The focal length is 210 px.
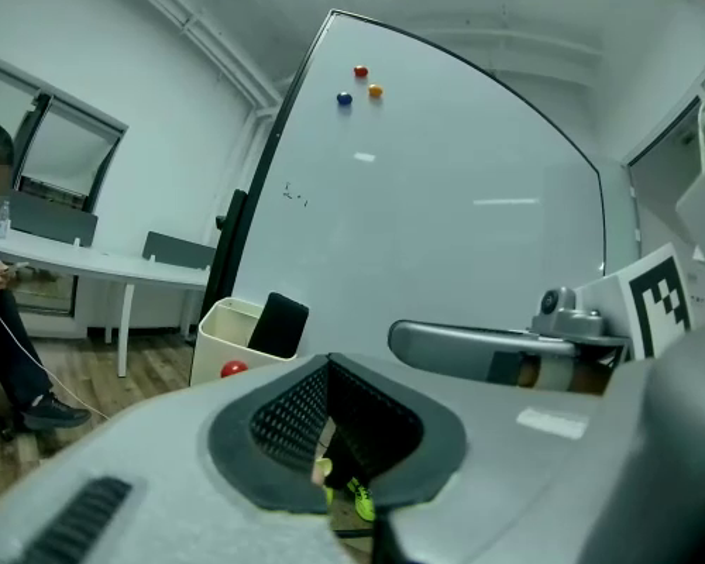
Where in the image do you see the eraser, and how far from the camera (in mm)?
(281, 325), 238 mm

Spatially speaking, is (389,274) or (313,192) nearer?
(313,192)

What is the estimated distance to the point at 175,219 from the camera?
155.9cm

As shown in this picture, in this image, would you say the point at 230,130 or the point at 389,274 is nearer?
the point at 389,274

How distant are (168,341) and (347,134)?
2408 millimetres

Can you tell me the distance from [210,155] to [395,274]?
94.04 inches

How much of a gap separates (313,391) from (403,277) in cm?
29.1

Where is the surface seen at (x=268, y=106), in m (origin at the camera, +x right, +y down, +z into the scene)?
(-0.934, -2.069, 1.875)

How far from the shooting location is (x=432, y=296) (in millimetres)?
376

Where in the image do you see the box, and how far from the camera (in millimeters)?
[227, 325], 254 millimeters

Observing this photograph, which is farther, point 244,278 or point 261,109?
point 261,109

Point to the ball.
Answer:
(236,370)

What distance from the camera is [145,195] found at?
121.6cm

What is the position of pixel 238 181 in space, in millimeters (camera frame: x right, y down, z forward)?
(-1303, -1166, 2070)

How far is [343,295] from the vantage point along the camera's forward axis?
1.112 ft

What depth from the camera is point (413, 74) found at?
346mm

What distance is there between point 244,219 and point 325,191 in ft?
0.451

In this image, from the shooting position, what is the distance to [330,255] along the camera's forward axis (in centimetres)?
33.0

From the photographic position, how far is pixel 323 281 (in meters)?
0.330

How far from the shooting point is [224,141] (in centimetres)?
174.8
